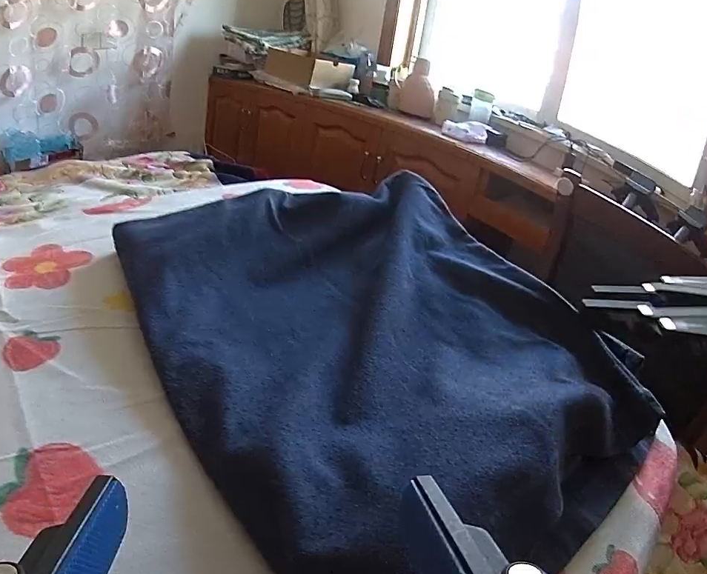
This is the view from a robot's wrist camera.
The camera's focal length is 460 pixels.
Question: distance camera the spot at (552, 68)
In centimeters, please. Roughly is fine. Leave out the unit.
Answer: 144

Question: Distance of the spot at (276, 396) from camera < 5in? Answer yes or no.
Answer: No.

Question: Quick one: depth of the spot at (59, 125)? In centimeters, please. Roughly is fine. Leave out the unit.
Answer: 159

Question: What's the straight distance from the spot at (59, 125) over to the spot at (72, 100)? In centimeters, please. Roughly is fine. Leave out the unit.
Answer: 12

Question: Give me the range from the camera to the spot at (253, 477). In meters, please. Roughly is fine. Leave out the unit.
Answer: 0.16

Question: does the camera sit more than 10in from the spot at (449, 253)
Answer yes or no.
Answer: Yes.

